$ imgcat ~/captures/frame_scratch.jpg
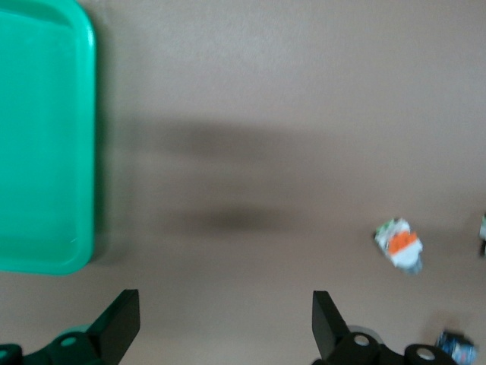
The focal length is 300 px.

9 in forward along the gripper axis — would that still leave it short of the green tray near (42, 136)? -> no
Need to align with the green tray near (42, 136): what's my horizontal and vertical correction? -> You point straight at the green tray near (42, 136) after moving 7 in to the left and 4 in up.
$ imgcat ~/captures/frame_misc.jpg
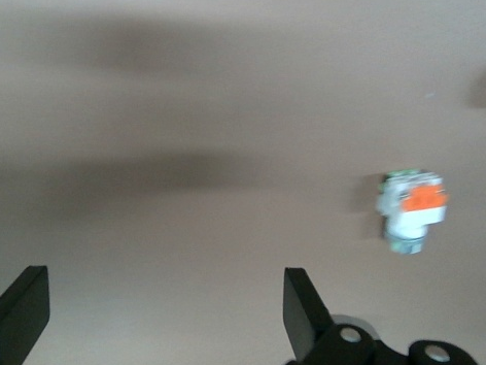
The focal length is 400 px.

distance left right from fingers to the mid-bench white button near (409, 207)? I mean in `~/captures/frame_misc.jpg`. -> Relative to the jaws, the side-to-side position of the mid-bench white button near (409, 207) is 7 in to the right.
